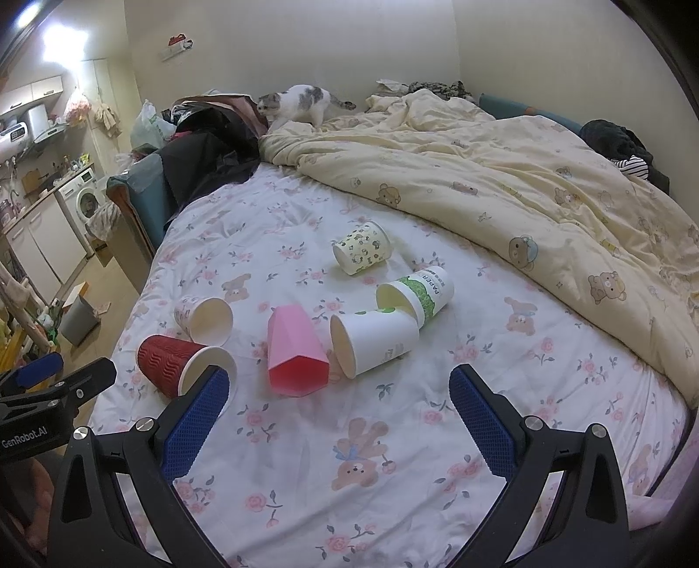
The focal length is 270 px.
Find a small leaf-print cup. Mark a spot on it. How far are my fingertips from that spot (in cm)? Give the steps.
Where the fingertips would meet: pixel (341, 365), depth ≈ 12.9 cm
Small leaf-print cup: pixel (363, 247), depth ≈ 39.5 cm
Forward = object depth − fingertip depth = 39.5 − 12.9 = 26.6 cm
Right of the fingertips ≈ 3.5 cm
Down from the fingertips ≈ -10.1 cm
Distance = √(forward² + right² + down²) = √(26.6² + 3.5² + (-10.1)²) = 28.7 cm
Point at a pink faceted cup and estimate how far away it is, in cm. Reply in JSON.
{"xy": [295, 352], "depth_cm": 25.0}
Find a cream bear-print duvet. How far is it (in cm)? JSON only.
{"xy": [524, 188], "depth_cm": 45.3}
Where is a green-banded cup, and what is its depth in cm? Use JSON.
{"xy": [417, 295], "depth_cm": 29.2}
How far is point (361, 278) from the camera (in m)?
0.42
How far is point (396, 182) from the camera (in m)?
0.50
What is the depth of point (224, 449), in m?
0.23
